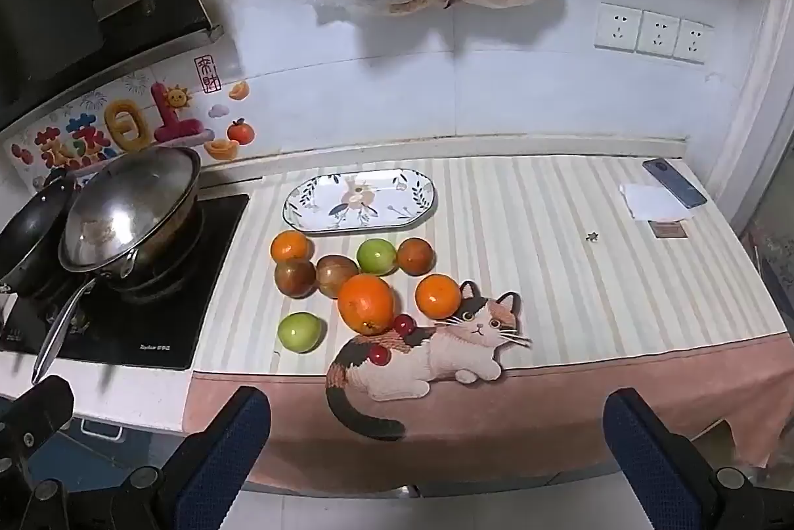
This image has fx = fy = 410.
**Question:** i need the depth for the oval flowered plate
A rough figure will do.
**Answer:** 28 in

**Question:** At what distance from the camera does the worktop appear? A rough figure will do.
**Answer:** 25 in

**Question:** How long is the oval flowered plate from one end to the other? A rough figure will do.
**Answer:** 11 in

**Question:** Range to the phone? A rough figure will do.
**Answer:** 29 in

